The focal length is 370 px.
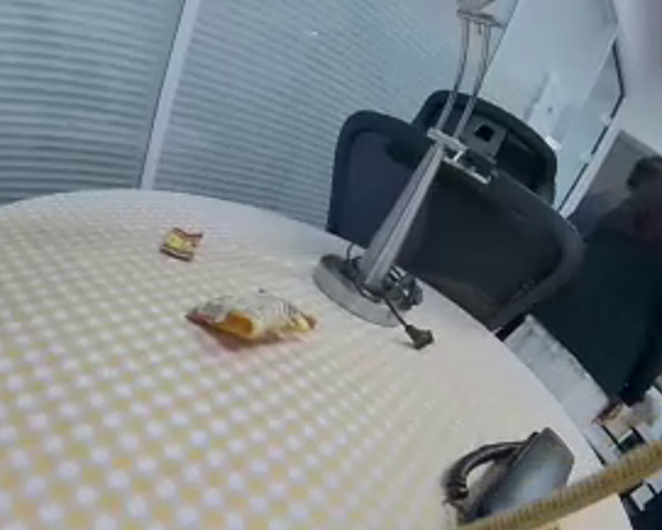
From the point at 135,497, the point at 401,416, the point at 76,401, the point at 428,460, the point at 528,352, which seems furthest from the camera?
the point at 528,352

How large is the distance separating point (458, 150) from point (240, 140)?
1.984 feet

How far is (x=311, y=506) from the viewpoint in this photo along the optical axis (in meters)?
0.208

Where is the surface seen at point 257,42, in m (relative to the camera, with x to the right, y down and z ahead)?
(-0.134, -0.520, 0.850)

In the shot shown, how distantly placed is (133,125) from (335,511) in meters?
0.823

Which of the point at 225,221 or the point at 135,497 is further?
the point at 225,221

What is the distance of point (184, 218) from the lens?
572 millimetres

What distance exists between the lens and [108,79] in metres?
0.659

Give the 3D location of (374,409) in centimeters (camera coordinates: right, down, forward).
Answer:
(4.7, 13.3, 34.6)

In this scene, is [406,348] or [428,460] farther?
[406,348]

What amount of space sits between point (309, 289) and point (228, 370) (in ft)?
0.807

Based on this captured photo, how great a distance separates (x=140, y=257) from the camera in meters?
0.394

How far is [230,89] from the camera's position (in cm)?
86.3

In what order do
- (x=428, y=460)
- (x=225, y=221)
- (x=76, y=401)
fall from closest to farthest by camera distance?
(x=76, y=401) → (x=428, y=460) → (x=225, y=221)

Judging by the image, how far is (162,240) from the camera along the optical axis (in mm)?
461

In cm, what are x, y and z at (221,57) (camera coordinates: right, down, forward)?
(-21.0, -47.6, 80.9)

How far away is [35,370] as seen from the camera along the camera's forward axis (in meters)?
0.188

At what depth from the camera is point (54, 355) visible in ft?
0.684

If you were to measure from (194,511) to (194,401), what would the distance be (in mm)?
89

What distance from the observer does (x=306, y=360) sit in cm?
36.1

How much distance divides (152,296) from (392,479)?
274 millimetres

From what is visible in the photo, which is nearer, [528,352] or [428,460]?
[428,460]

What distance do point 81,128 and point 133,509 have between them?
777 mm
